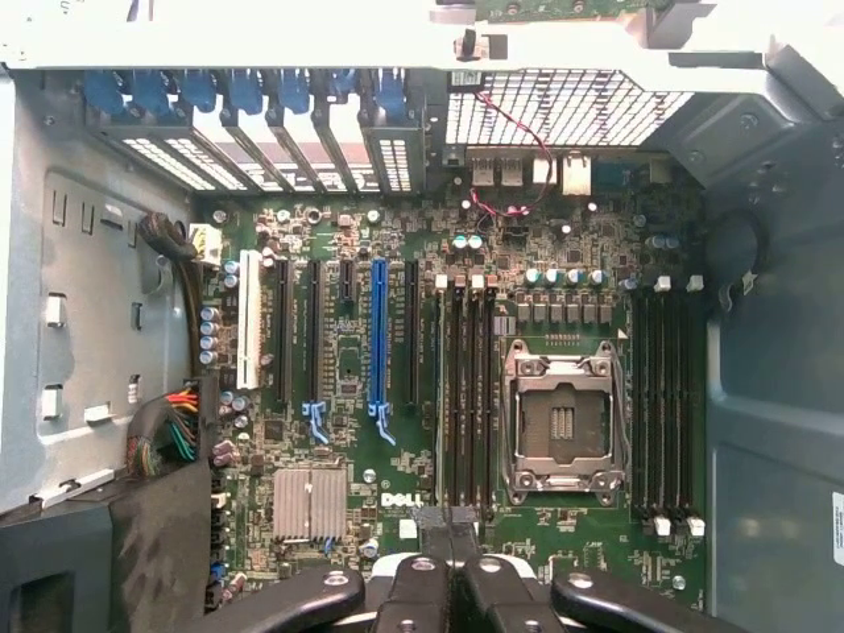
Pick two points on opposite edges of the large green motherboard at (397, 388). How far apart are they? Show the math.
Physical span: about 30.2 cm
Edges: (231, 391), (703, 384)
Span in pixels = sqrt((703 - 231)^2 + (391 - 384)^2) = 472 px
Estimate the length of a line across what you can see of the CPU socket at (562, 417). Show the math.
Physical span: about 8.4 cm
Edges: (561, 491), (564, 357)
Span in pixels = sqrt((564 - 561)^2 + (491 - 357)^2) = 134 px
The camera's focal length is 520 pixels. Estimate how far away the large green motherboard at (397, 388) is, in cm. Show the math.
Depth = focal length * physical span / span in pixels = 520 * 30.2 / 472 = 33.3 cm
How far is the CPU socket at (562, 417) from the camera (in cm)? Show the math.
Depth = focal length * physical span / span in pixels = 520 * 8.4 / 134 = 32.6 cm
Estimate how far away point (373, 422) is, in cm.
33.2
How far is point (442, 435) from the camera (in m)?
0.328
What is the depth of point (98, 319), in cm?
24.4
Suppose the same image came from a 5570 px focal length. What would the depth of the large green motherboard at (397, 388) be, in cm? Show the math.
Depth = focal length * physical span / span in pixels = 5570 * 30.2 / 472 = 356.4 cm
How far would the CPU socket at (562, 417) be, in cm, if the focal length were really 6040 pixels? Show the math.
Depth = focal length * physical span / span in pixels = 6040 * 8.4 / 134 = 378.6 cm
